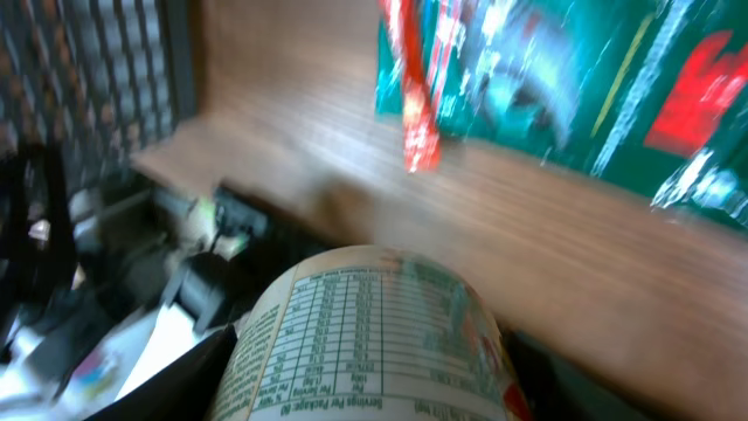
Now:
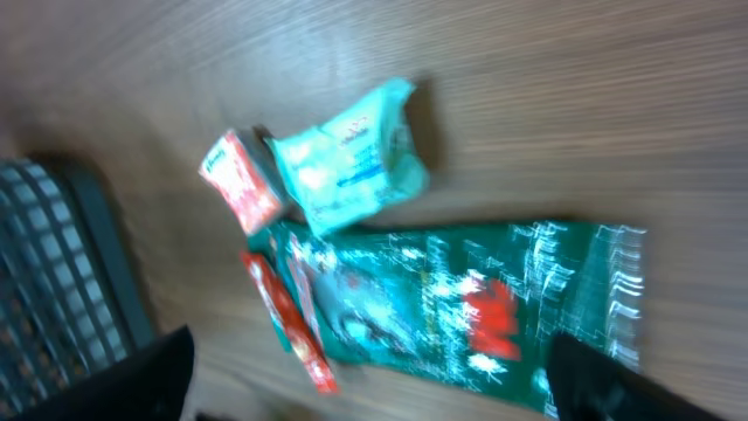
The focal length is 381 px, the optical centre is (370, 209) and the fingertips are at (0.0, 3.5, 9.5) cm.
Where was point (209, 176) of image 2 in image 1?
out of view
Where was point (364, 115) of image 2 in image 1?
out of view
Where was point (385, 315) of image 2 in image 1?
[555, 73]
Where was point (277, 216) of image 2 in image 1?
out of view
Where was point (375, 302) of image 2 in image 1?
[551, 54]
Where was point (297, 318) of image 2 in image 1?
[420, 70]
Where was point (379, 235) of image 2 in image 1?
out of view
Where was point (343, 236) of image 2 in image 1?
out of view
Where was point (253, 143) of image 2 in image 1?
out of view
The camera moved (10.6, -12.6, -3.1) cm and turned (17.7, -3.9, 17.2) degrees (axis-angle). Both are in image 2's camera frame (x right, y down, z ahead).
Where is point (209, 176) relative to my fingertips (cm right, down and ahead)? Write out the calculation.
Same point in image 1: out of view, so can't triangulate
Estimated depth ≈ 31.5 cm
Right of the camera = (x − centre x) × depth ÷ focal length = (209 − 370) × 31.5 ÷ 381 = -13.3 cm
Down from the camera = (y − centre y) × depth ÷ focal length = (176 − 209) × 31.5 ÷ 381 = -2.7 cm
Offset = (right, down, depth) − fingertips = (-13.3, -2.7, 31.5) − (0.0, 3.5, 9.5) = (-13.3, -6.2, 22.0) cm
Is that point where the fingertips would close? no
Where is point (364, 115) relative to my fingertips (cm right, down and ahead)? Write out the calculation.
Same point in image 1: out of view, so can't triangulate
Estimated depth ≈ 22.6 cm
Right of the camera = (x − centre x) × depth ÷ focal length = (364 − 370) × 22.6 ÷ 381 = -0.4 cm
Down from the camera = (y − centre y) × depth ÷ focal length = (115 − 209) × 22.6 ÷ 381 = -5.6 cm
Offset = (right, down, depth) − fingertips = (-0.4, -5.6, 22.6) − (0.0, 3.5, 9.5) = (-0.4, -9.1, 13.1) cm
Is that point where the fingertips would close? no
